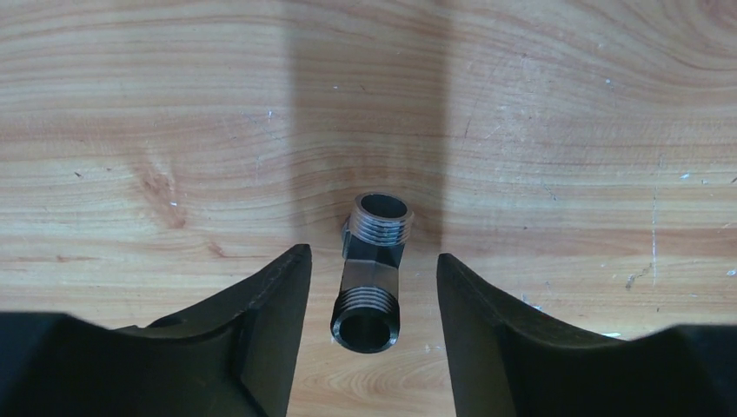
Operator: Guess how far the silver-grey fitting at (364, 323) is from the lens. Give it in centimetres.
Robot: about 11.0 centimetres
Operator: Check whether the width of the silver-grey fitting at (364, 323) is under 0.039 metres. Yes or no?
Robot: yes
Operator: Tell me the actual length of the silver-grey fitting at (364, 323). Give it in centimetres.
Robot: about 5.2 centimetres
